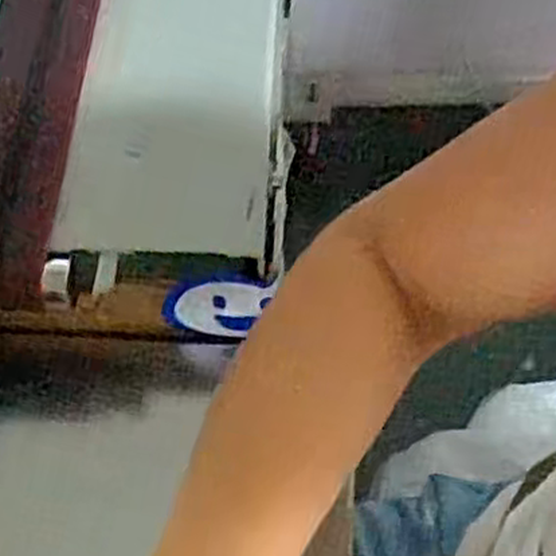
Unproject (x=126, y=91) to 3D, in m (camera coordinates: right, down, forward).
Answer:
(-0.094, -0.114, 0.556)

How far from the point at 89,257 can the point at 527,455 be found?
0.398m

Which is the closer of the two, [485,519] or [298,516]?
[298,516]

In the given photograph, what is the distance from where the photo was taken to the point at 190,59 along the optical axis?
1.623m

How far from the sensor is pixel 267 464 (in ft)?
1.172

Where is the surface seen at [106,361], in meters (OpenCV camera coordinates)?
(-0.114, 0.056, 0.585)

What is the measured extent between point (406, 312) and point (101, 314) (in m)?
0.250

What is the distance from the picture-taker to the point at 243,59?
1660mm

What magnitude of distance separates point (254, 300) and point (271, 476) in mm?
191

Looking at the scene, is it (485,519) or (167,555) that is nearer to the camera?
(167,555)

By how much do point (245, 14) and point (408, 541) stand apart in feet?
3.852

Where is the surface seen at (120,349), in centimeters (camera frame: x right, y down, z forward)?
(-10.4, 4.7, 57.6)

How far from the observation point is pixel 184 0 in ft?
4.859

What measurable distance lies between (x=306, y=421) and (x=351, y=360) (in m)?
0.031

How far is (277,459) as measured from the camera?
0.358 metres

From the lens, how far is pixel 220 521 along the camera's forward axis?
348 millimetres

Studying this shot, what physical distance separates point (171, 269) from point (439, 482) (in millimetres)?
261

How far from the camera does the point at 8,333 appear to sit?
1.838 feet

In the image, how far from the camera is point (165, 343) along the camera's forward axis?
1.880 feet

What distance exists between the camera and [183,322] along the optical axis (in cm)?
55.7
